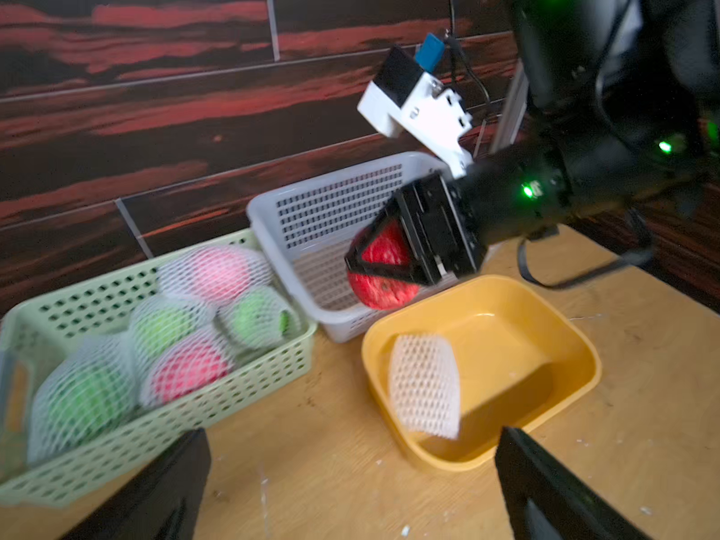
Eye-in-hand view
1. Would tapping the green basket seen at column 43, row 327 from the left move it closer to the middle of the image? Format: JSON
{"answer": "yes"}
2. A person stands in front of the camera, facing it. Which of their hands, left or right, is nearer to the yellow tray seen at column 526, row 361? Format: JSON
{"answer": "left"}
